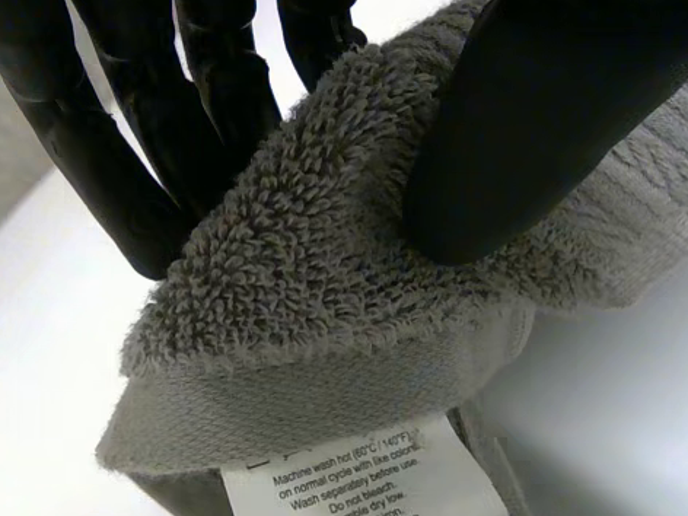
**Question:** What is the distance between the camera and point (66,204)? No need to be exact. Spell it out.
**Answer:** Five hundred twenty-one millimetres

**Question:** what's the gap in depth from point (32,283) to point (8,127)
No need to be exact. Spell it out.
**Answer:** Ninety-six millimetres

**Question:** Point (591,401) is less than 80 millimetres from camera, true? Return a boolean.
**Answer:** False

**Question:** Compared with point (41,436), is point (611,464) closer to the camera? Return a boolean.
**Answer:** True

